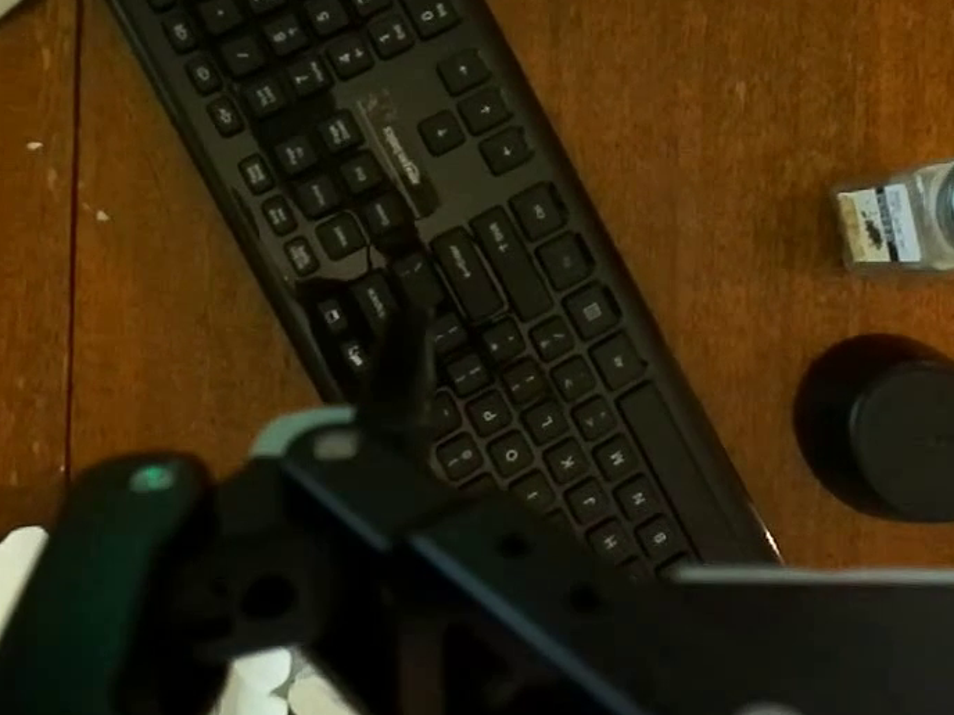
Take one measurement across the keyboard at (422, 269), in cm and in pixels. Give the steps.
Actual size ~ 13.6 cm
Edges: (290, 340), (580, 185)
Apparent size = sqrt((580 - 290)**2 + (340 - 185)**2) = 329 px
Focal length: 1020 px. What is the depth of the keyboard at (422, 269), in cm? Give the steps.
Depth = focal length * actual size / apparent size = 1020 * 13.6 / 329 = 42.2 cm
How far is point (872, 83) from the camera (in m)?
0.460
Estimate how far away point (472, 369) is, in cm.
41.4
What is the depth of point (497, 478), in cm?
41.6
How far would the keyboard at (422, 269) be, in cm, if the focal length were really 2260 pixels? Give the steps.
Depth = focal length * actual size / apparent size = 2260 * 13.6 / 329 = 93.4 cm
